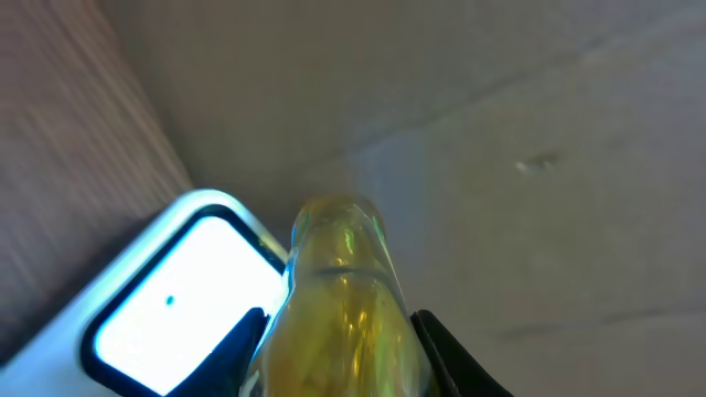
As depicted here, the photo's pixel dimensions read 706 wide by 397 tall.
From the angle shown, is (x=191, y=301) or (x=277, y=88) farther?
(x=277, y=88)

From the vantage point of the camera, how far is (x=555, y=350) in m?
0.210

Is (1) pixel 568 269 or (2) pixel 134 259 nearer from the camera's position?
(2) pixel 134 259

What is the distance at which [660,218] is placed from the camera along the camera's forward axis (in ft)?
0.566

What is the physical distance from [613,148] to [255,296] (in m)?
0.194

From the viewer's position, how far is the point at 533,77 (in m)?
0.181

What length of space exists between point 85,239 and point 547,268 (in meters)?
0.262

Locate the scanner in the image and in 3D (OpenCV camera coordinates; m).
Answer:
(196, 307), at (-0.070, 0.051, 0.163)

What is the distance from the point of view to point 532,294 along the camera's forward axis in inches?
8.19

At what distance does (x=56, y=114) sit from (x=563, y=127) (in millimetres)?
285

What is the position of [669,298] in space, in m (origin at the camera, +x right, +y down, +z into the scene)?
(0.161, 0.051, 0.179)

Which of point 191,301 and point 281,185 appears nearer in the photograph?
point 191,301

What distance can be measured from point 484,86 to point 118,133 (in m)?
0.234

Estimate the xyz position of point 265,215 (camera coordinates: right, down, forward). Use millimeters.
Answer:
(-66, 15, 279)

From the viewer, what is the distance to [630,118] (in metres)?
0.168

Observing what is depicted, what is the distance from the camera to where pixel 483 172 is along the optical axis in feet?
0.665

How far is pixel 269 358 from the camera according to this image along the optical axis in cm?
7.4

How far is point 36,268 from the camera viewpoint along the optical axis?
0.179 metres
